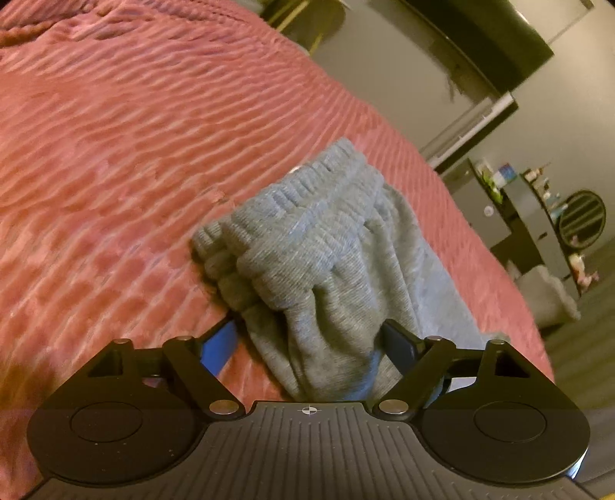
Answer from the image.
From the lens, the spot at pixel [115, 53] is about 0.182 metres away.
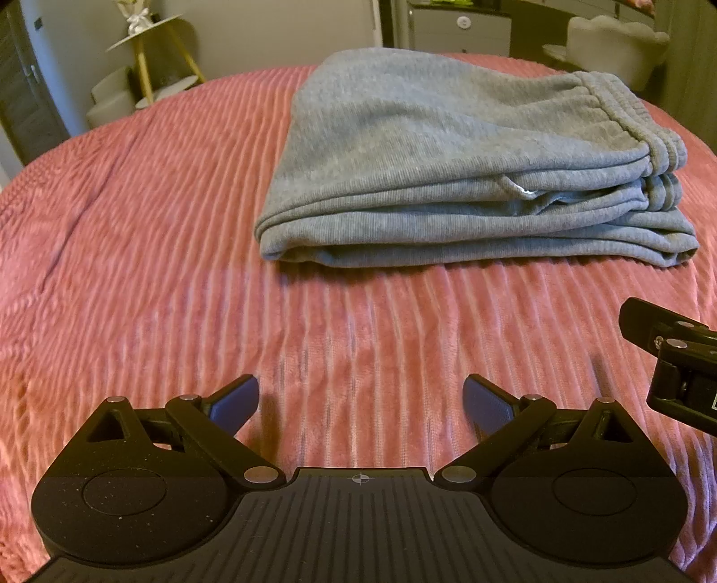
From the lens, the spot at pixel [443, 40] is about 1.022 metres away.
